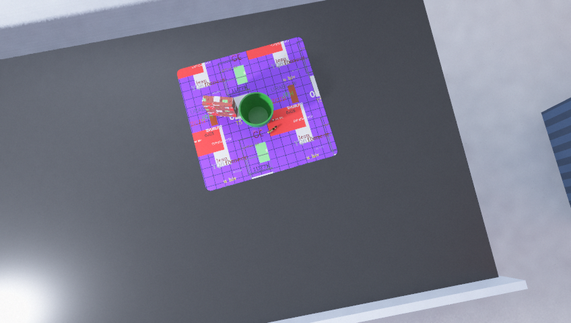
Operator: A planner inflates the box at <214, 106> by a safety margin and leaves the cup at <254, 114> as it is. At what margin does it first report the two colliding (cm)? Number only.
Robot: 1.2
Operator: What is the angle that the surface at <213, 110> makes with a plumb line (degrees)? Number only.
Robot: 0
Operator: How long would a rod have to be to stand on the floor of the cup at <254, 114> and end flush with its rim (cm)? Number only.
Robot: 6.8
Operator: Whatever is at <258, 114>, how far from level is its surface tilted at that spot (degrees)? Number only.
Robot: 0
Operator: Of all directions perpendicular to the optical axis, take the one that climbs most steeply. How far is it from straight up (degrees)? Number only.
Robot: 80
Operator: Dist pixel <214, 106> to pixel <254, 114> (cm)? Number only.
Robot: 13.2
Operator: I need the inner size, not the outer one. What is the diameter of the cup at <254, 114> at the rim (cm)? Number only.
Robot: 8.5
